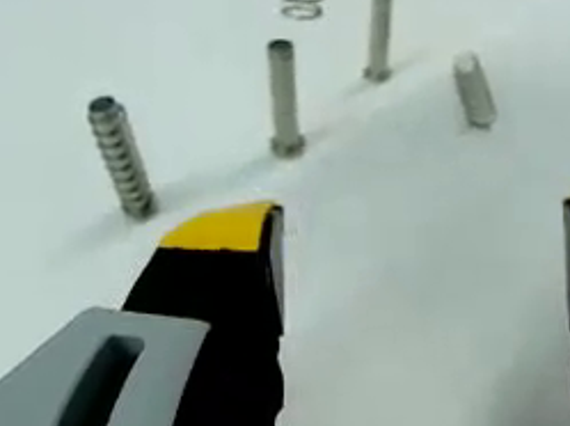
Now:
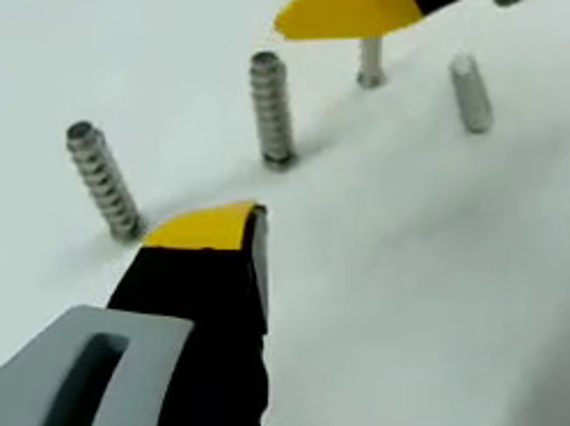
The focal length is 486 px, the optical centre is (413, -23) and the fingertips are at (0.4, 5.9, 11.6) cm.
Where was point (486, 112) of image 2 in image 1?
[488, 107]
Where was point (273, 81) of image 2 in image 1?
[287, 68]
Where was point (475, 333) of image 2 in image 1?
[473, 322]
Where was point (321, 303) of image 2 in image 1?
[327, 294]
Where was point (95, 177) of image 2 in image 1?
[113, 151]
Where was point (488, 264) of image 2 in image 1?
[488, 254]
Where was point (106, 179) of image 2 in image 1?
[124, 154]
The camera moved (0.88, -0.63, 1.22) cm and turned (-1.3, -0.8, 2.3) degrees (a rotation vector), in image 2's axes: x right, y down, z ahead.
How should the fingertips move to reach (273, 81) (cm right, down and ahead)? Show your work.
In image 1: (287, 68)
Lens distortion: too large to triangulate
Depth by eye ~ 18.7 cm
Right of the camera ~ -5.6 cm
Down from the camera ~ 4.2 cm
From the fingertips = (right, down, depth) - fingertips = (-5.6, 4.2, 18.7) - (0.4, 5.9, 11.6) = (-6.0, -1.7, 7.1) cm
Would closing now pinch that exact spot? no
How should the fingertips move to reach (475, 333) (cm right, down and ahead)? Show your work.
In image 1: (473, 322)
Lens distortion: too large to triangulate
Depth by eye ~ 13.6 cm
Right of the camera ~ 2.1 cm
Down from the camera ~ 12.5 cm
From the fingertips = (right, down, depth) - fingertips = (2.1, 12.5, 13.6) - (0.4, 5.9, 11.6) = (1.7, 6.6, 2.0) cm
Would closing now pinch that exact spot? no
